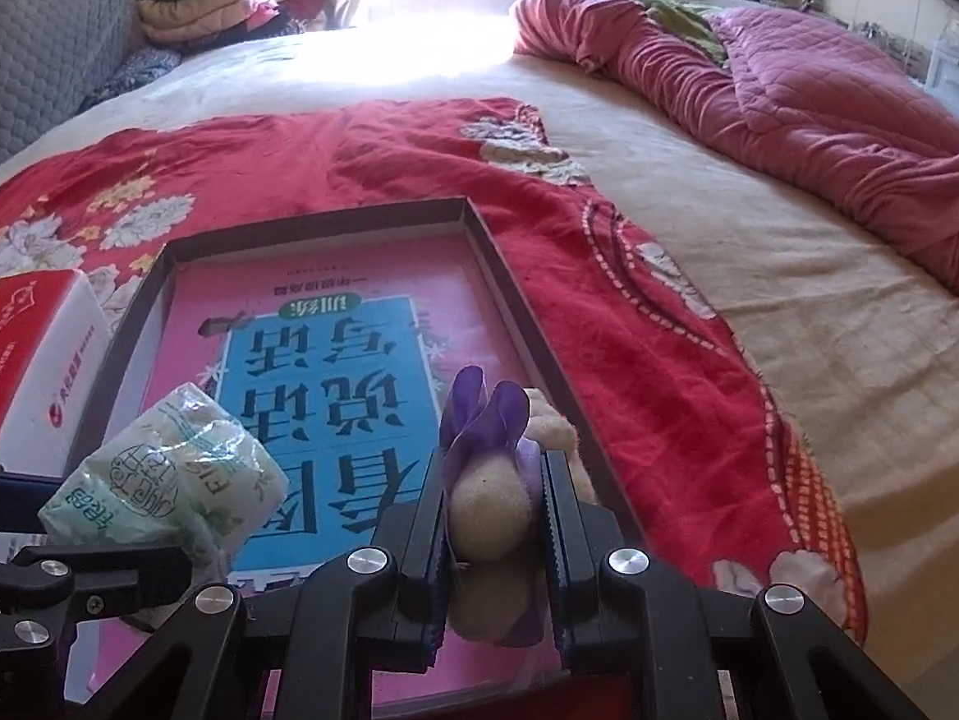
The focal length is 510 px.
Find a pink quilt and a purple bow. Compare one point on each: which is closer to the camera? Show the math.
Pink quilt: at (883, 140), depth ~ 46.4 cm
Purple bow: at (486, 424), depth ~ 11.0 cm
Comparison: 11.0 < 46.4
Closer to the camera: purple bow
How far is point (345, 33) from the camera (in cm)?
139.0
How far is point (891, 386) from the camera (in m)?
0.26
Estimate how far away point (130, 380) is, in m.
0.23
